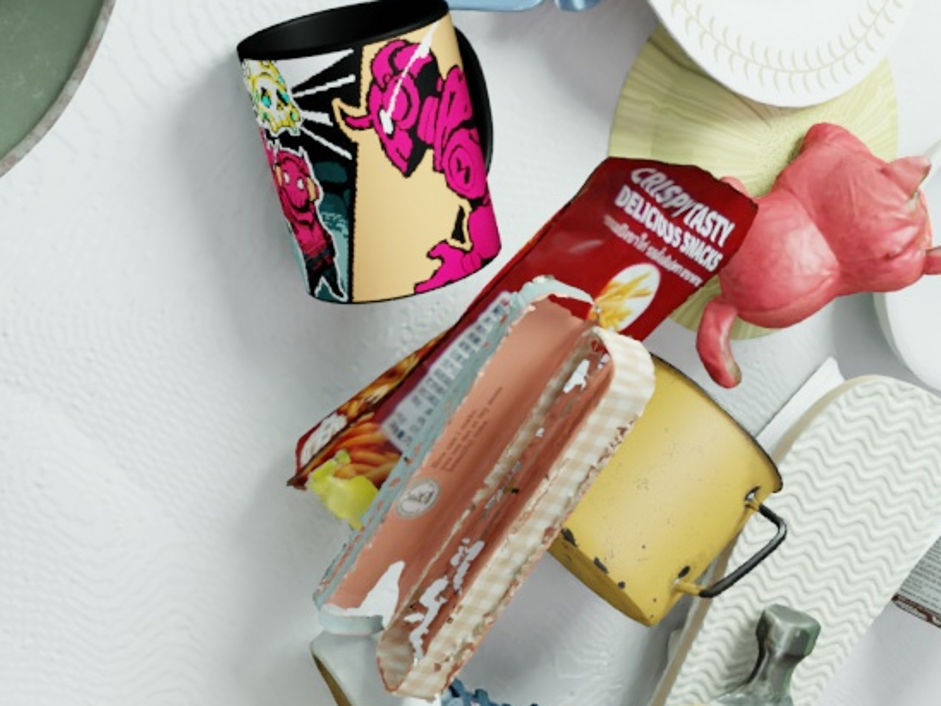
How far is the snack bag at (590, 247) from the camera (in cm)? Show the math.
Edge pixels: (333, 513), (707, 175)
Real size ≈ 21.0 cm
Size in pixels = √((707 - 333)² + (513 - 175)²) = 504 px
Focal length ≈ 1580 px
Depth = focal length × real size / size in pixels = 1580 × 21.0 / 504 = 65.8 cm
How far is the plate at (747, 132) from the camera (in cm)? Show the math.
Edge pixels: (617, 100), (897, 144)
Real size ≈ 13.9 cm
Size in pixels = √((897 - 617)² + (144 - 100)²) = 283 px
Depth = focal length × real size / size in pixels = 1580 × 13.9 / 283 = 77.6 cm
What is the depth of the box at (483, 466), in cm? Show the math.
Edge pixels: (634, 338), (383, 687)
Real size ≈ 16.8 cm
Size in pixels = √((634 - 383)² + (687 - 338)²) = 430 px
Depth = focal length × real size / size in pixels = 1580 × 16.8 / 430 = 61.7 cm
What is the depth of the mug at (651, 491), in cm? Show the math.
Edge pixels: (724, 408), (615, 608)
Real size ≈ 10.6 cm
Size in pixels = √((724 - 615)² + (608 - 408)²) = 228 px
Depth = focal length × real size / size in pixels = 1580 × 10.6 / 228 = 73.5 cm
